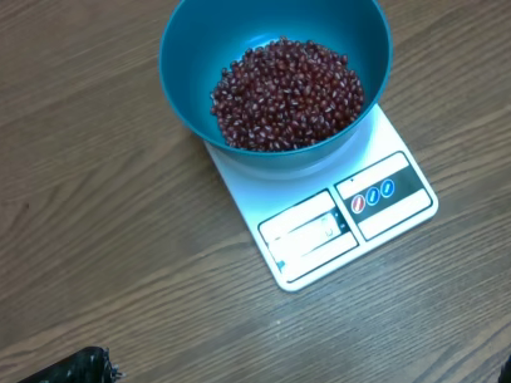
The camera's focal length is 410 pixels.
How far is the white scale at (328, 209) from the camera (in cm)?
35.6
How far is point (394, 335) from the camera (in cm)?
33.3
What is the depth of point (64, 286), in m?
0.355
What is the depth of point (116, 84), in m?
0.412
